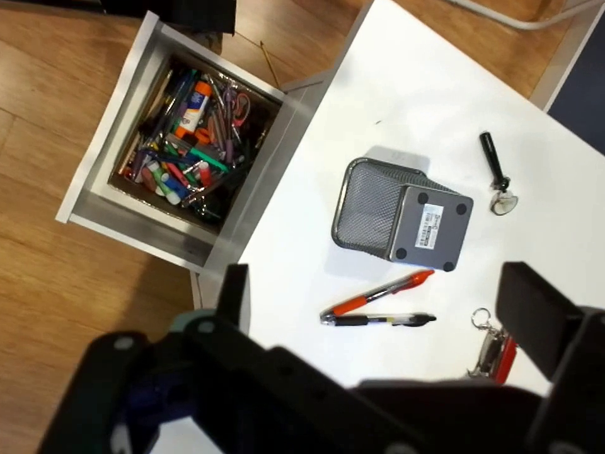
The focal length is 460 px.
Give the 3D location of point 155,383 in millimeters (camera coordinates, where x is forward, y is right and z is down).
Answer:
(109, -35, 37)

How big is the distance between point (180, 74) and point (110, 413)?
75.1 cm

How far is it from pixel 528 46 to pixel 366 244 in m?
1.27

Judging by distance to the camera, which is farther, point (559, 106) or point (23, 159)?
point (559, 106)

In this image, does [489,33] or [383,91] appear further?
[489,33]

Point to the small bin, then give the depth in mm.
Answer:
[432,227], 406 mm

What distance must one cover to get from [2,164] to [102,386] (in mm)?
1202

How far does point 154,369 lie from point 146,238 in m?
0.66

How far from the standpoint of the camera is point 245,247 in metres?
0.49

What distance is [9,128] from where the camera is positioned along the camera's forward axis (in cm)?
106.1

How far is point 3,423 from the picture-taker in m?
1.20

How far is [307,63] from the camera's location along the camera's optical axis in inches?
48.81

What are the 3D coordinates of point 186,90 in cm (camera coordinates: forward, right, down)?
(76.1, -19.2, -22.6)

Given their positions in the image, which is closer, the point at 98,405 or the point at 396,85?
the point at 98,405

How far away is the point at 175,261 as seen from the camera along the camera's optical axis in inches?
28.70

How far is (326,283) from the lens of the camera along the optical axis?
51.3 cm

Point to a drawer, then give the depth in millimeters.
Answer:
[101, 154], 707 millimeters

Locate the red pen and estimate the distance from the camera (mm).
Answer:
(377, 294), 526 mm

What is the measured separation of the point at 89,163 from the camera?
2.254 ft

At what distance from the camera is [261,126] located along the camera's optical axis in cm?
81.0

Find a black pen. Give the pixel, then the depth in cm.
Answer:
(381, 320), 53.3 cm
